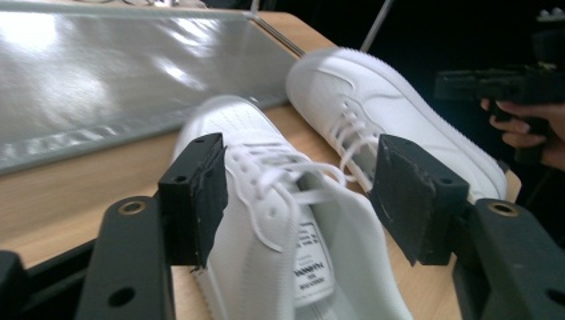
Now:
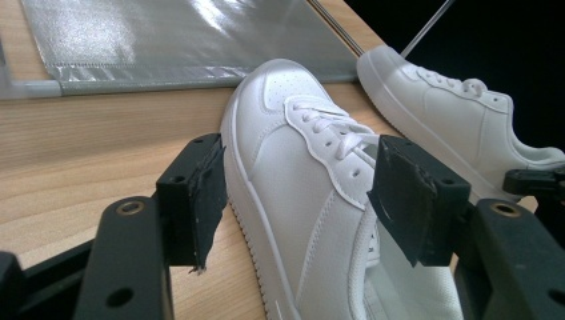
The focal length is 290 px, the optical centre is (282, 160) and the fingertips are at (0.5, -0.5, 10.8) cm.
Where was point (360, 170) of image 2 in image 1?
[275, 208]
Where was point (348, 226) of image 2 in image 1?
[268, 270]
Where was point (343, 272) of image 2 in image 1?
[269, 316]
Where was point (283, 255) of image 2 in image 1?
[225, 301]
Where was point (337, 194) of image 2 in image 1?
[257, 237]
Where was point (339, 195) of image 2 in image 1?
[258, 239]
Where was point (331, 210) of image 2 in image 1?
[253, 255]
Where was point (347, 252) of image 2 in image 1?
[269, 297]
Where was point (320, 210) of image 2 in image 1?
[245, 255]
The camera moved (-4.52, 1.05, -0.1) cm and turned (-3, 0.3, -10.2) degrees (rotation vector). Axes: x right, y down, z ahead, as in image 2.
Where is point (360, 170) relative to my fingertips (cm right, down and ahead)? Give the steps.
In image 1: (275, 208)
Lens distortion: small
With the camera's turn undone = (275, 208) rotated by (3, -0.3, 10.2) degrees = (267, 190)
Parallax in x = 267 - 360 = -93 px
Pixels from centre = 267 - 282 = -15 px
Depth = (focal length * move right - pixels from centre * move ahead) / parallax = (290 * (-4.52) - (-15) * (-0.1)) / (-93) = (-1310.8 - 1.5) / (-93) = -1312.3 / (-93) = 14.1 cm
Right of the camera = (x - centre x) * depth / focal length = (360 - 282) * 14.1 / 290 = 3.8 cm
Down from the camera = (y - centre y) * depth / focal length = (170 - 160) * 14.1 / 290 = 0.5 cm
From the fingertips = (right, down, depth) - fingertips = (3.8, 0.5, 14.1) - (0.5, -0.5, 10.8) = (3.3, 1.0, 3.3) cm
Between the fingers? no
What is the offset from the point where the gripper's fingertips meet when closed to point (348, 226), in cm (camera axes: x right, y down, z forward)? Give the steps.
In image 1: (268, 270)
Lens distortion: small
With the camera's turn undone = (268, 270) rotated by (3, -0.3, 10.2) degrees = (249, 249)
Parallax in x = 249 - 348 = -99 px
Pixels from centre = 249 - 282 = -33 px
Depth = (focal length * move right - pixels from centre * move ahead) / parallax = (290 * (-4.52) - (-33) * (-0.1)) / (-99) = (-1310.8 - 3.3) / (-99) = -1314.1 / (-99) = 13.3 cm
Right of the camera = (x - centre x) * depth / focal length = (348 - 282) * 13.3 / 290 = 3.0 cm
Down from the camera = (y - centre y) * depth / focal length = (226 - 160) * 13.3 / 290 = 3.0 cm
From the fingertips = (right, down, depth) - fingertips = (3.0, 3.0, 13.3) - (0.5, -0.5, 10.8) = (2.5, 3.5, 2.5) cm
Between the fingers? no
